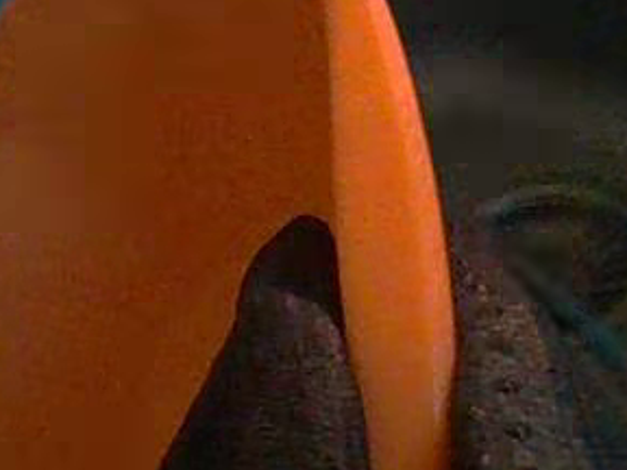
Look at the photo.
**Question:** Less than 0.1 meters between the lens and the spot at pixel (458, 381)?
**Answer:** yes

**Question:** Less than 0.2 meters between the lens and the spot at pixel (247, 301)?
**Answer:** yes

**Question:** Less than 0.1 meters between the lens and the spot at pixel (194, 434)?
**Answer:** yes

